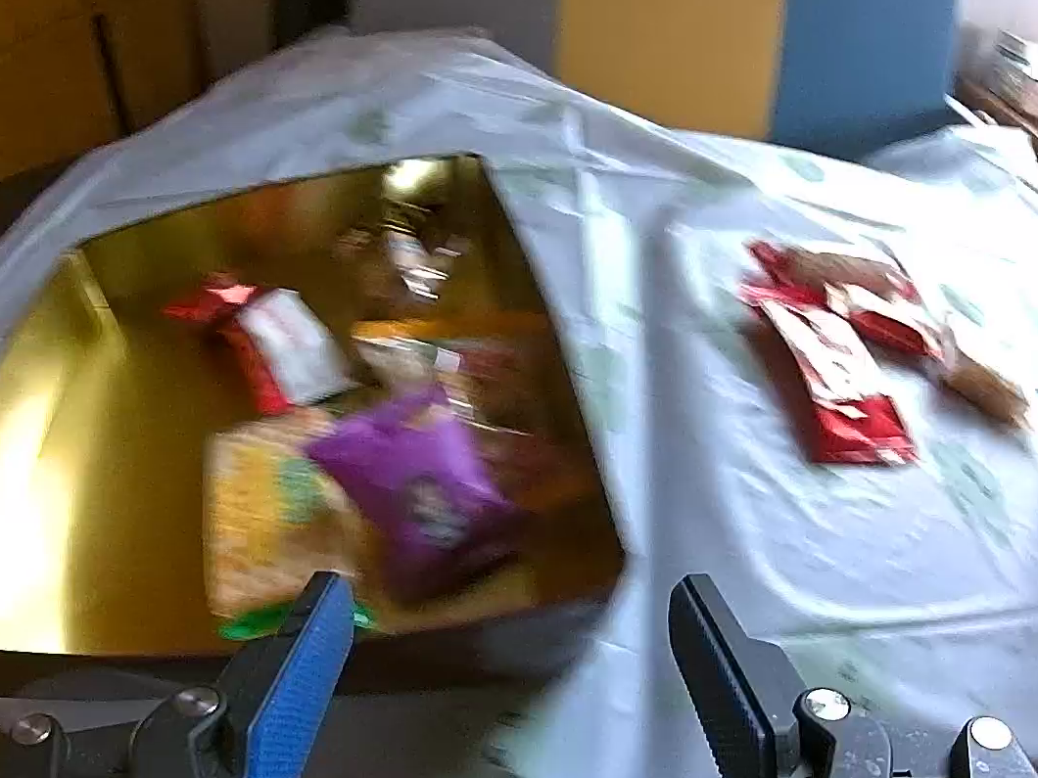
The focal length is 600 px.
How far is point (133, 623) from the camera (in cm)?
19.9
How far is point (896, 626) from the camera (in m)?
0.191
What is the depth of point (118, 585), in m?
0.209
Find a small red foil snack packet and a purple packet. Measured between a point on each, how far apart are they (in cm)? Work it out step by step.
Small red foil snack packet: pixel (843, 408), depth ≈ 24.9 cm
Purple packet: pixel (407, 466), depth ≈ 18.7 cm
Gap across the image ≈ 18.8 cm
Depth gap = 24.9 − 18.7 = 6.2 cm
Straight-line distance = √(gap across the image² + depth gap²) = √(18.8² + 6.2²) = 19.8 cm
